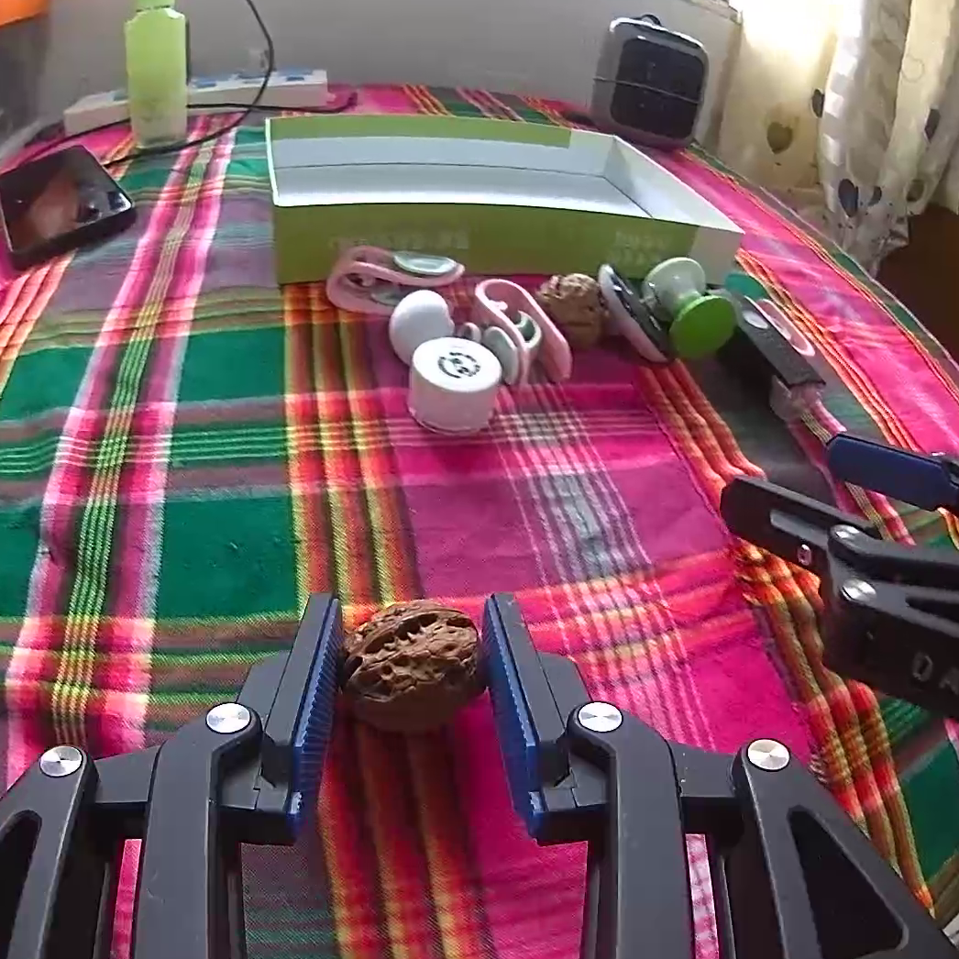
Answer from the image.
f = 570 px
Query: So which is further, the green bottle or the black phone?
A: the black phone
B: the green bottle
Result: B
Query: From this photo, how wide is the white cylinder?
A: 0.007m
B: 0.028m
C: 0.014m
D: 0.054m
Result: B
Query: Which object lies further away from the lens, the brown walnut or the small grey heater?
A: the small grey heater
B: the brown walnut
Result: A
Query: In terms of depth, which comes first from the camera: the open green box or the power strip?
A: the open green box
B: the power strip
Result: A
